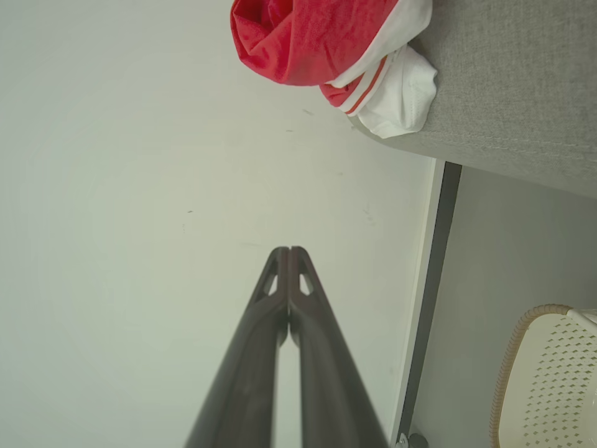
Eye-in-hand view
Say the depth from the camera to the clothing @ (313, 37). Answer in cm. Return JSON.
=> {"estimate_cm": 18.6}
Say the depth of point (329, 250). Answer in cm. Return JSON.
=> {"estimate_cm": 69.6}
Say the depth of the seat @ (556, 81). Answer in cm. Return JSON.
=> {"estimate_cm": 13.1}
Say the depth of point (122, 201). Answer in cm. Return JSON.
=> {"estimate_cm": 59.7}
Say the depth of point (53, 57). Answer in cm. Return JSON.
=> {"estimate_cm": 49.6}
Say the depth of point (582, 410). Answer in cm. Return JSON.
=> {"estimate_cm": 41.1}
